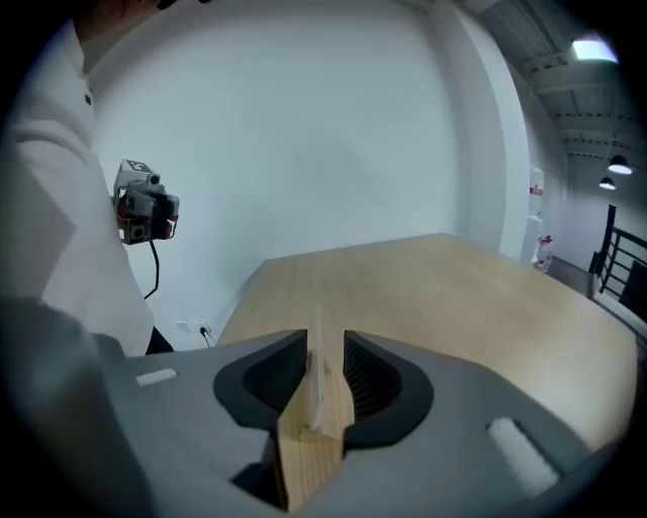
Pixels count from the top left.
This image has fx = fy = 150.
distance from camera to pixel (275, 174) (meters) = 0.57
pixel (272, 224) camera range (meters) = 0.64
further back: pixel (335, 146) or pixel (414, 218) = pixel (414, 218)
distance from camera to pixel (337, 317) (meters) = 0.31
closest between pixel (343, 262) and pixel (295, 248) = pixel (343, 262)
d(pixel (272, 224), pixel (295, 248)) (meters) = 0.15
